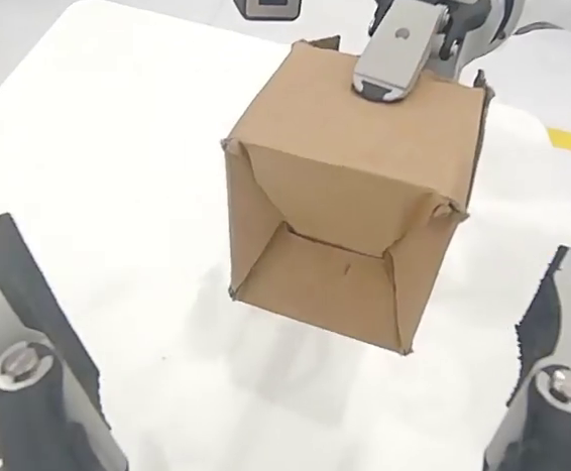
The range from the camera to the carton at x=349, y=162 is 14.6 cm.
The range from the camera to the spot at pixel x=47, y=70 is 48.3 cm.
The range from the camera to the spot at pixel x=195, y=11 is 171.5 cm.
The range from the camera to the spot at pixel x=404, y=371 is 35.6 cm.
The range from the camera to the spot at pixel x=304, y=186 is 15.9 cm.
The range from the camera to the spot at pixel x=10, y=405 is 7.3 cm.
